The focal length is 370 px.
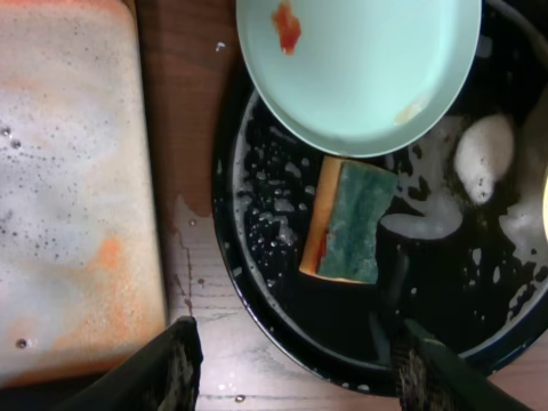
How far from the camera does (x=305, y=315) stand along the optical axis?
30.1 cm

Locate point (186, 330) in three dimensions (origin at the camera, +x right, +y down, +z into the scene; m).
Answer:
(-0.020, 0.028, 0.085)

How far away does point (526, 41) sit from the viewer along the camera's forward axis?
1.009ft

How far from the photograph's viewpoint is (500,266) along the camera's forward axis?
1.086ft

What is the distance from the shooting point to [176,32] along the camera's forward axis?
0.263 meters

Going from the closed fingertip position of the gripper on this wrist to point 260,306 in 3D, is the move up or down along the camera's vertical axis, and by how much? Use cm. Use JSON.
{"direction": "down", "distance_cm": 4.4}

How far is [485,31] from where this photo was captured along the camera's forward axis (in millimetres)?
300

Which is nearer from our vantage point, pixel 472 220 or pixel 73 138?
pixel 73 138

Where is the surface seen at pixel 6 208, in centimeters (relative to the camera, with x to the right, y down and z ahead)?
(-17.6, 0.2, 25.4)

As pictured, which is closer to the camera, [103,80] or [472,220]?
[103,80]

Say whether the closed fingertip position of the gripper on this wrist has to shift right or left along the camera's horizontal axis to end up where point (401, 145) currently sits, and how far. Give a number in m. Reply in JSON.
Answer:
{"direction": "right", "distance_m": 0.095}

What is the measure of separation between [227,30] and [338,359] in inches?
10.73

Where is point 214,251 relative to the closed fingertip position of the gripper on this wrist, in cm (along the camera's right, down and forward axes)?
(-5.0, 0.2, 19.3)

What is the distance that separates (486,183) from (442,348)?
0.294 metres

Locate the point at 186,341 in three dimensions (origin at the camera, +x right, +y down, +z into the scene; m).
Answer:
(-0.020, 0.031, 0.085)

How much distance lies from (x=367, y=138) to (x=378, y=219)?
6.5 centimetres

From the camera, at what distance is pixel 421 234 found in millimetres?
314

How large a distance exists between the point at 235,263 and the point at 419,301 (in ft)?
0.555

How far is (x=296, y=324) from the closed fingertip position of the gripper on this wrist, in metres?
0.214

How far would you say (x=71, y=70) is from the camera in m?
0.251

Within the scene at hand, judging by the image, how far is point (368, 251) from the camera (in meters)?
0.276

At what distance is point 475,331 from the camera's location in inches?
13.21

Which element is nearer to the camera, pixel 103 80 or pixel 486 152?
pixel 103 80

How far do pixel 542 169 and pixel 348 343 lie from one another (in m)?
0.239

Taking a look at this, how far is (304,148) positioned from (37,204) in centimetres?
19.0
